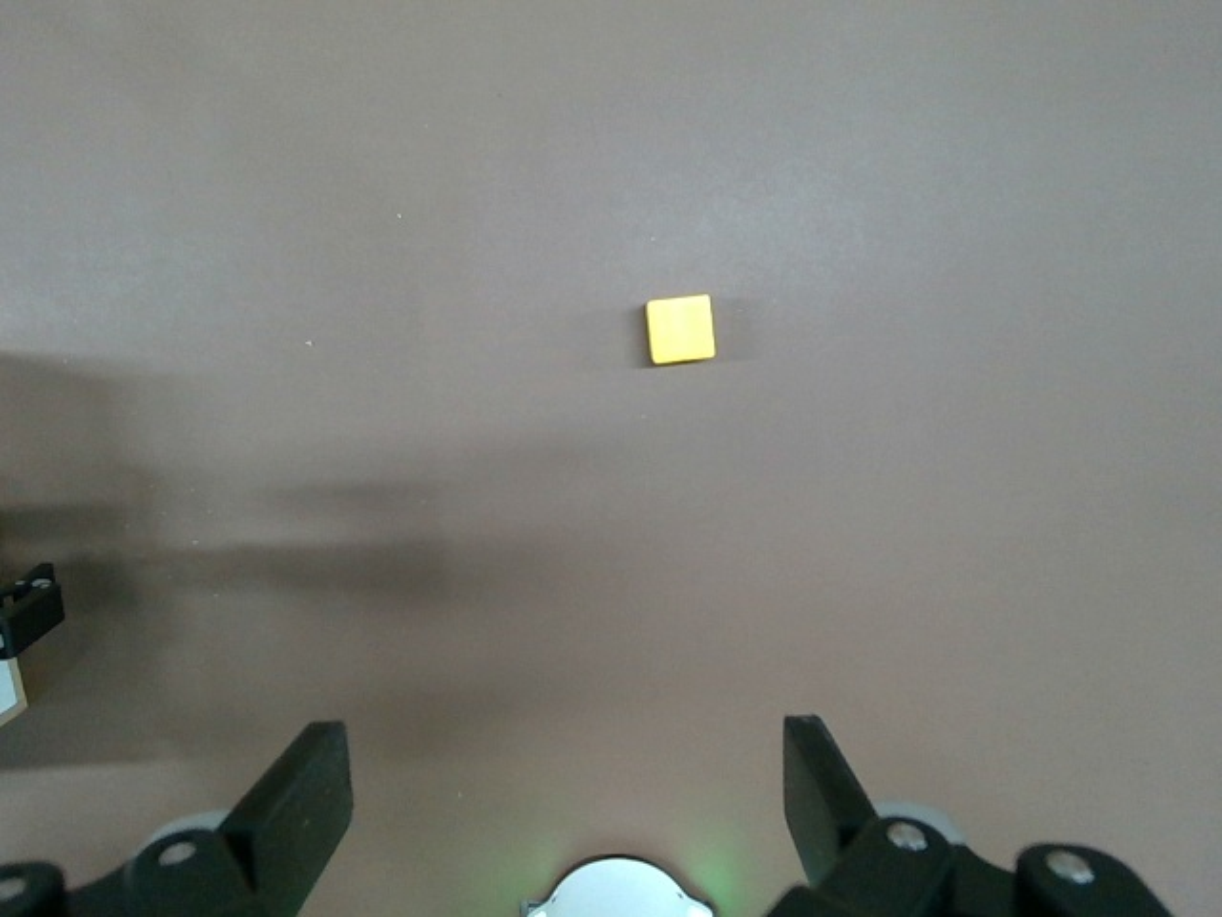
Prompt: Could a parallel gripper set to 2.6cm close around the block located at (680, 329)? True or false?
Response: False.

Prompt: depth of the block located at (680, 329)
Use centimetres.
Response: Roughly 59.8cm.

